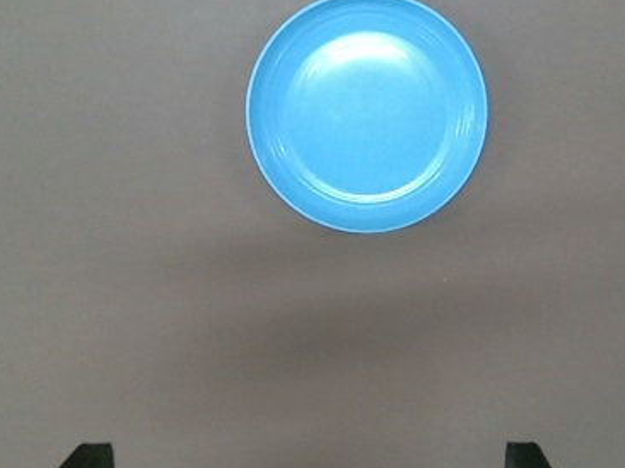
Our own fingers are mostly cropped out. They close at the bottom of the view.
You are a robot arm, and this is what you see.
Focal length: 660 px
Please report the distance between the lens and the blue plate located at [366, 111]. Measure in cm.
Relative to the camera, the blue plate located at [366, 111] sits at a depth of 56.0 cm.
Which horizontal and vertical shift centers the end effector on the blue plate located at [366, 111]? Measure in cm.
Aiming the tool tip at the blue plate located at [366, 111] without moving forward requires 2.0 cm to the right and 10.8 cm up.
